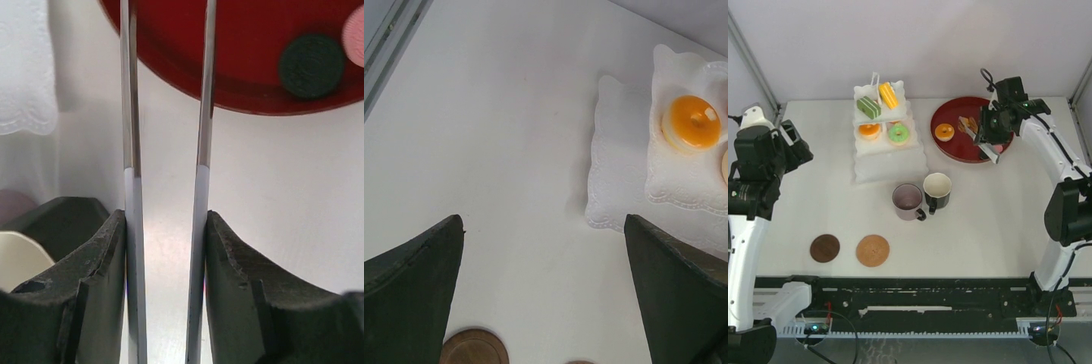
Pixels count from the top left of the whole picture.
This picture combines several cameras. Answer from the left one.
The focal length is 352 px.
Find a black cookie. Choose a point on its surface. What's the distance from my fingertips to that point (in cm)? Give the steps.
Where the fingertips would meet: at (168, 217), depth ≈ 14.9 cm
Black cookie: at (310, 64), depth ≈ 25.2 cm
Forward = object depth - fingertip depth = 25.2 - 14.9 = 10.3 cm
Right of the fingertips ≈ 10.2 cm
Down from the fingertips ≈ -9.8 cm
Straight-line distance = sqrt(forward^2 + right^2 + down^2) = sqrt(10.3^2 + 10.2^2 + (-9.8)^2) = 17.5 cm
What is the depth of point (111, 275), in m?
0.093
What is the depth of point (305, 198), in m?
0.295
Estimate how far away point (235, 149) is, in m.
0.300
